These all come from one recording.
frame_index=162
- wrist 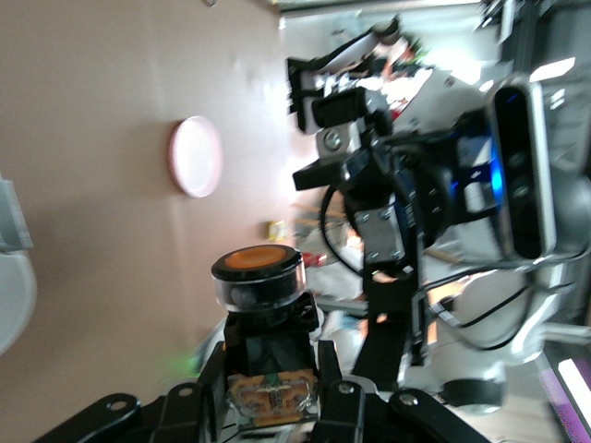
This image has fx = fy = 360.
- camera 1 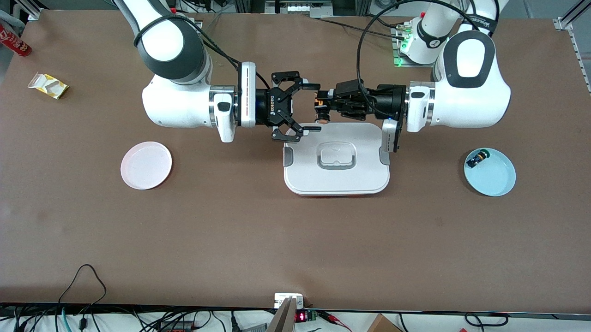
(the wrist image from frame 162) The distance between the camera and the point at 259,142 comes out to 125.4 centimetres.
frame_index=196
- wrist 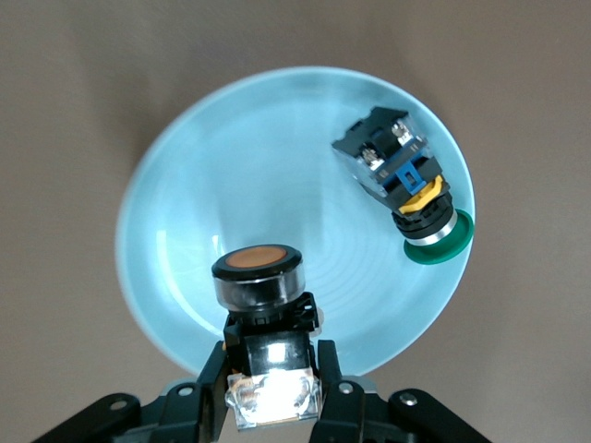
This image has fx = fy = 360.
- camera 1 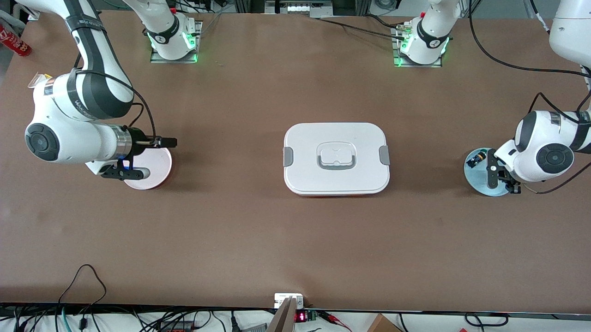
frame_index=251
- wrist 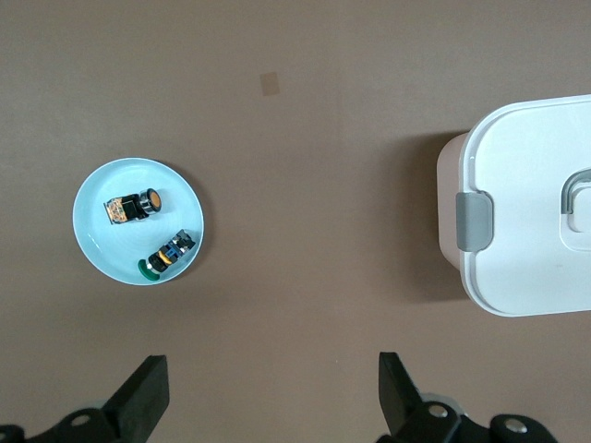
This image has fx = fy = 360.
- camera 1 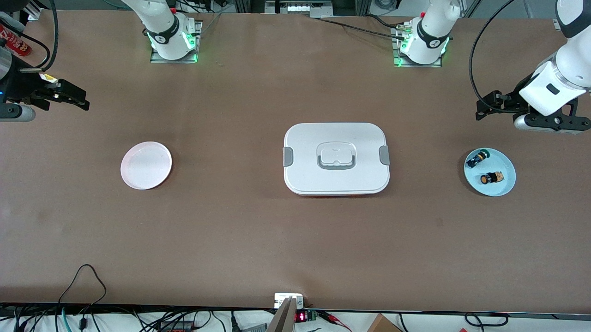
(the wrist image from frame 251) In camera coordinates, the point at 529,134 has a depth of 37.1 centimetres.
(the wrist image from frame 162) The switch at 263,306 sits 13.8 centimetres from the camera.
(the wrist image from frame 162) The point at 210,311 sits 97.7 centimetres from the camera.
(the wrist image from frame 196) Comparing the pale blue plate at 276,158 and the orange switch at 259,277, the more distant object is the pale blue plate.
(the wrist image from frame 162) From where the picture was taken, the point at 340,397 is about 11.2 centimetres away.
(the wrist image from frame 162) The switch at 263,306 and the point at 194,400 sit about 4.0 centimetres from each other.
